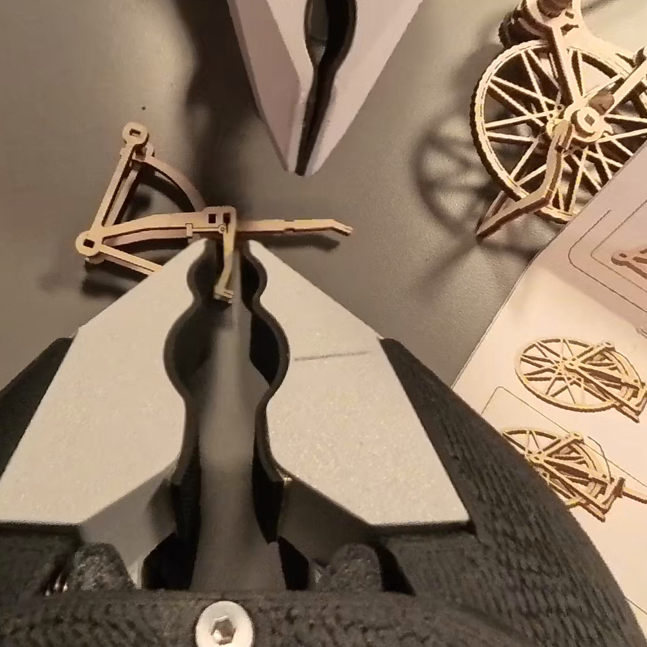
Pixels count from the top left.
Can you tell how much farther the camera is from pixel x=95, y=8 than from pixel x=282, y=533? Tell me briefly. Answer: Seen from the camera, pixel x=95, y=8 lies further off than pixel x=282, y=533 by about 92 mm.
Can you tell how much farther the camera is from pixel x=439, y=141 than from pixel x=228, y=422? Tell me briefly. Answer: Seen from the camera, pixel x=439, y=141 lies further off than pixel x=228, y=422 by about 37 mm.
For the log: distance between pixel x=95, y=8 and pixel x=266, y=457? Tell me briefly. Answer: Measured point to point, pixel x=95, y=8 and pixel x=266, y=457 are 188 mm apart.
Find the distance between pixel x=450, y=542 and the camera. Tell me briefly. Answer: Pixel x=450, y=542 sits 68 mm from the camera.
